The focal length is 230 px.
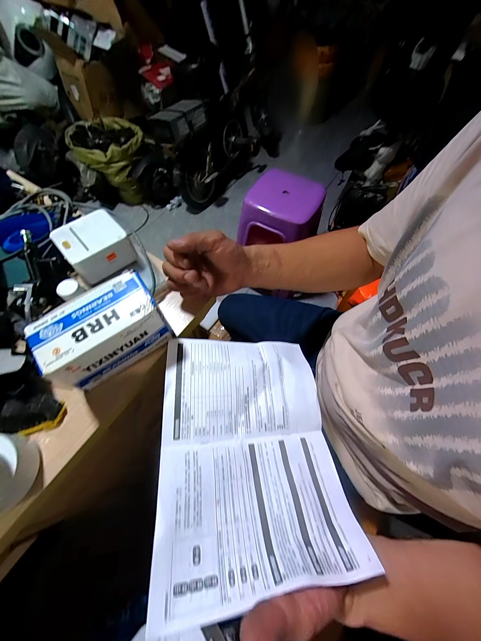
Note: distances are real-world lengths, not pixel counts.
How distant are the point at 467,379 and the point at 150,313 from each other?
31.6 centimetres

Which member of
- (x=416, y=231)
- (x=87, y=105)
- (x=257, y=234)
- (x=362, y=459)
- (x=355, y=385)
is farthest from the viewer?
(x=87, y=105)

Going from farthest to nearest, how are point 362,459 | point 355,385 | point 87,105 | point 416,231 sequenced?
1. point 87,105
2. point 362,459
3. point 355,385
4. point 416,231

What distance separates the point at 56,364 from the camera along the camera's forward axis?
0.796ft

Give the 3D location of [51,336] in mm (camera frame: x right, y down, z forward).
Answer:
(-207, 18, 257)

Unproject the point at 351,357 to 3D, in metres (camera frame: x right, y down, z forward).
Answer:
(0.165, 0.055, 0.346)

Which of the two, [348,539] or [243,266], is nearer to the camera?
[348,539]

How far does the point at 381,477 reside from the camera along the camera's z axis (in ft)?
1.17

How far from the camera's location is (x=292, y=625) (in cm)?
18.2

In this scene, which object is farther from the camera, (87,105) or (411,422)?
(87,105)

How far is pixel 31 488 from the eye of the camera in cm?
26.3

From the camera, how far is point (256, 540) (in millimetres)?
235

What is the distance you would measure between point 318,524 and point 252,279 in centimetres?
31.9

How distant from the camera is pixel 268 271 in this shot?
1.244 ft

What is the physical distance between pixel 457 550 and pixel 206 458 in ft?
0.96

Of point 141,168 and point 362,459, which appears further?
point 141,168

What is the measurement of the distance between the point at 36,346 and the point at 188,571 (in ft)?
0.87

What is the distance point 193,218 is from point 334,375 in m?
1.53

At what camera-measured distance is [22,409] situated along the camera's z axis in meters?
0.28

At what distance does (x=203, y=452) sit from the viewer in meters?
0.28

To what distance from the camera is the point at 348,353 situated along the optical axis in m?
0.35

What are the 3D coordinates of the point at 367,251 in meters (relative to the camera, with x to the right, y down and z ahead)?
(0.210, -0.114, 0.389)

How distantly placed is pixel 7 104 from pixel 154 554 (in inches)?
81.20
